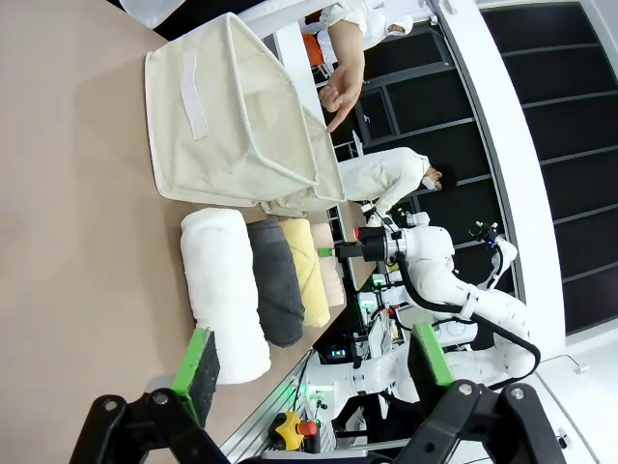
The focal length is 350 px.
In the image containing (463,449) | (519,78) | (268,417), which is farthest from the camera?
(519,78)

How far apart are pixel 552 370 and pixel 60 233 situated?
4.402 m

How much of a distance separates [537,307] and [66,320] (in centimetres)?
437.9

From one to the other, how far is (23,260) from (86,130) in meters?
0.153

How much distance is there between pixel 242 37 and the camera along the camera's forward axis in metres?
0.447

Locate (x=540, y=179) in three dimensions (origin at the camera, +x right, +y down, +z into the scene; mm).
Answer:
(2623, -657, 3324)

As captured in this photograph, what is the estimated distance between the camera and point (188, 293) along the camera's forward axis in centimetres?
41.3

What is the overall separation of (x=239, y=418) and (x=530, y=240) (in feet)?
13.061

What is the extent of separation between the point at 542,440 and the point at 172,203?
0.434 metres

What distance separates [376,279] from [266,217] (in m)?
2.150

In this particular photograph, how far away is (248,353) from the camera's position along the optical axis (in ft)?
1.265

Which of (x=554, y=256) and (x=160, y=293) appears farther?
(x=554, y=256)

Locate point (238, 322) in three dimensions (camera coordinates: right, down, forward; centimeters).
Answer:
(-7.9, 9.7, 38.9)

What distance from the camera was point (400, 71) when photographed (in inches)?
146.86

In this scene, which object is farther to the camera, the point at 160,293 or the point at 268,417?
the point at 268,417

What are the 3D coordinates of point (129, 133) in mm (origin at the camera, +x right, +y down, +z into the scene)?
(-209, -121, 362)

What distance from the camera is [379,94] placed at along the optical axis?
388.4 centimetres

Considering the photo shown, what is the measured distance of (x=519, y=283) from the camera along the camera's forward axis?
3528mm

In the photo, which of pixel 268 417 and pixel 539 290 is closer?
pixel 268 417

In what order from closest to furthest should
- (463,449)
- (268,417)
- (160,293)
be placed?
(160,293)
(268,417)
(463,449)

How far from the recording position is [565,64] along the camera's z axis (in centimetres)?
305.2

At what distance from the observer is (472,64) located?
133.73 inches

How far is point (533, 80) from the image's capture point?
3.216m
